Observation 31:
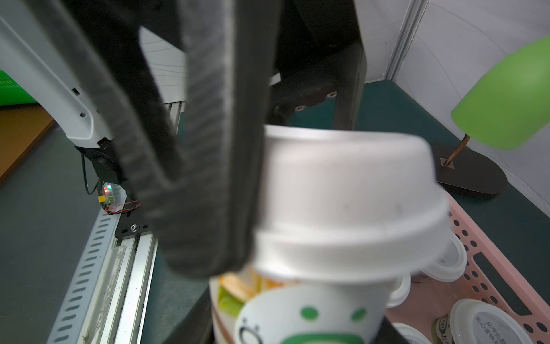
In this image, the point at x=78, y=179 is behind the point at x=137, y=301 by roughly 0.144 m.
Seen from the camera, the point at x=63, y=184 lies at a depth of 0.426 m.
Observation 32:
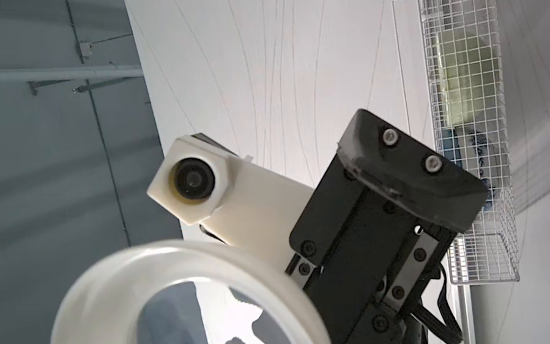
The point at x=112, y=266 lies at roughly 0.116 m from the camera.
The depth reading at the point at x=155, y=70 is 0.768 m.
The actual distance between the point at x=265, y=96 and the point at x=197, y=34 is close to 0.153 m.
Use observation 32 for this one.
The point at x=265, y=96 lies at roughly 0.694 m from the camera.
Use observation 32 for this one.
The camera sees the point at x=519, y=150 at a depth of 0.560 m.
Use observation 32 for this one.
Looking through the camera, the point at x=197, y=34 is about 0.720 m away.
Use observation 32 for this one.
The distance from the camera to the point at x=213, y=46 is 0.714 m.
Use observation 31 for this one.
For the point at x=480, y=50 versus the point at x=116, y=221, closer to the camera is the point at x=116, y=221.
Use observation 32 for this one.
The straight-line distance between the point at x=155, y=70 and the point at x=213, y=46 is 0.125 m.
